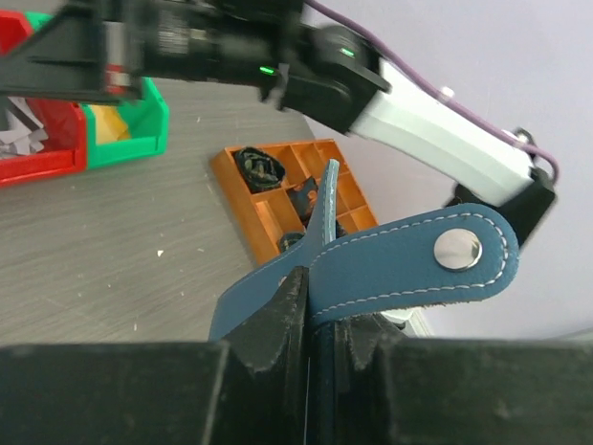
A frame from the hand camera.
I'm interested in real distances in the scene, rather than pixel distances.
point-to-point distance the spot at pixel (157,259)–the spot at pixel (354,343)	20.6 inches
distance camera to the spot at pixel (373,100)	13.0 inches
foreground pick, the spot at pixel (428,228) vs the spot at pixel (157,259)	the spot at pixel (428,228)
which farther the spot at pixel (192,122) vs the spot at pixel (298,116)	the spot at pixel (298,116)
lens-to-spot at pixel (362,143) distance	36.9 inches
